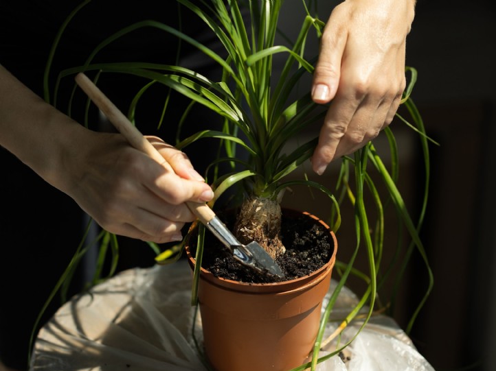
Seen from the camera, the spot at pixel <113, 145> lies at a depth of 67.1 centimeters.
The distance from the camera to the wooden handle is 65.8 centimeters.
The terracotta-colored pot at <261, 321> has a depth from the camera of 72.1 centimeters.
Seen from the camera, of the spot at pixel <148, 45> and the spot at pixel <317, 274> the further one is the spot at pixel <148, 45>.
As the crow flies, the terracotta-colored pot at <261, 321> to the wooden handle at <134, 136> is 19.5 centimeters.
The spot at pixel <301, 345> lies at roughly 76.0 centimeters from the camera.
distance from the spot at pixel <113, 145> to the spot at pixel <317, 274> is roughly 20.2 centimeters
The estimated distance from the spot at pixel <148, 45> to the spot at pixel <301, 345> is 35.3 centimeters.
